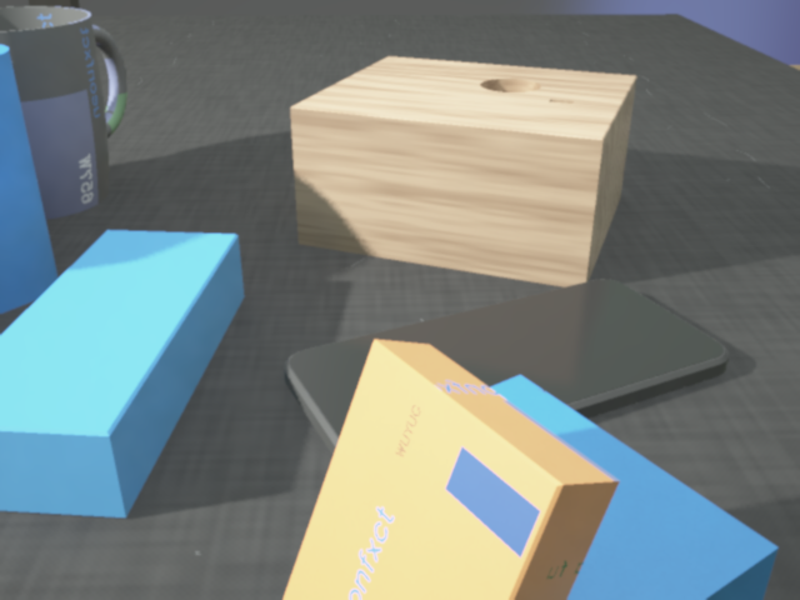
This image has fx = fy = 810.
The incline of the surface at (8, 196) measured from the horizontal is 90°.
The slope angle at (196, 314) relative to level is 89°.
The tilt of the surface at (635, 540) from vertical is 90°.
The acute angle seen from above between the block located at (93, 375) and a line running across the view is 86°.
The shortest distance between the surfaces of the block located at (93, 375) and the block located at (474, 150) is 0.057 metres.
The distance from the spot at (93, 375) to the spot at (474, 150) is 0.175 metres.
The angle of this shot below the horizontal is 28°.
